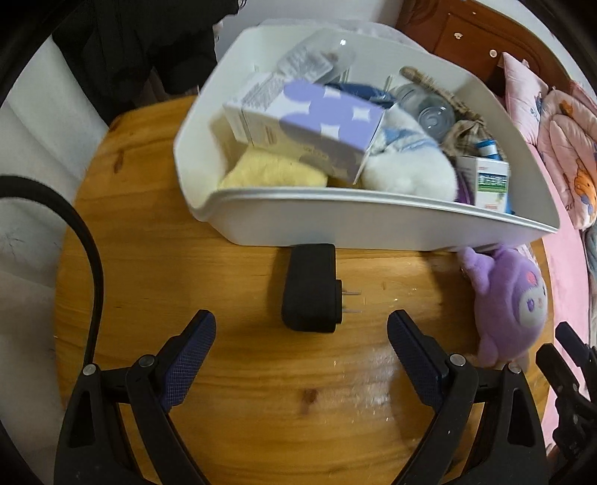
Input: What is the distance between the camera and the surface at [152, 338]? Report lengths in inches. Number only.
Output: 5.6
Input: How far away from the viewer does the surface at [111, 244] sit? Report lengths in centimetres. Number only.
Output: 16.7
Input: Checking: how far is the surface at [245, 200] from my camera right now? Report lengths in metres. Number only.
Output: 0.100
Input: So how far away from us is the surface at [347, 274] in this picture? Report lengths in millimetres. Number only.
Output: 176
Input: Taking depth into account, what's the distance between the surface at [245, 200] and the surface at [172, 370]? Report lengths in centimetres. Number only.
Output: 7.7
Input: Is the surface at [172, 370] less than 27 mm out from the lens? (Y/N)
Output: N.
